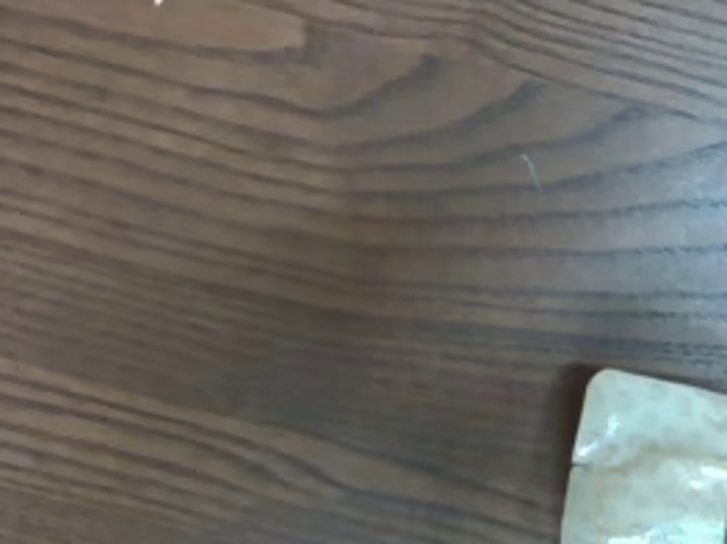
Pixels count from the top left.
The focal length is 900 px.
Judge whether the point at (263, 98) lies more than 5 inches away from the camera. yes
From the camera, how far is the point at (482, 4)? Use inches. I'd say 10.5 inches.
Tell me the distance from the viewpoint to the point at (205, 216). Use inches. 11.4 inches or so.
The point at (136, 490): less than 5 inches from camera? no
In this picture, how far from the camera is the point at (648, 368)? Use inches. The camera is 10.3 inches from the point at (648, 368).
Would the point at (327, 476) be more than 8.8 inches from the camera in this shot? yes
